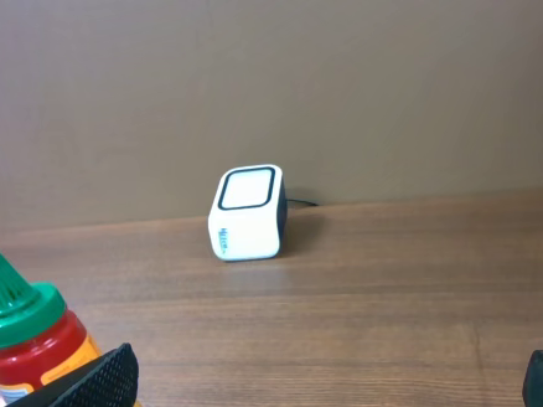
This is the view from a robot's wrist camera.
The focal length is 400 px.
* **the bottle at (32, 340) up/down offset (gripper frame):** down 61 mm
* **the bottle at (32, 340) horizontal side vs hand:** left
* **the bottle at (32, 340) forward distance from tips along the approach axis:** 78 mm
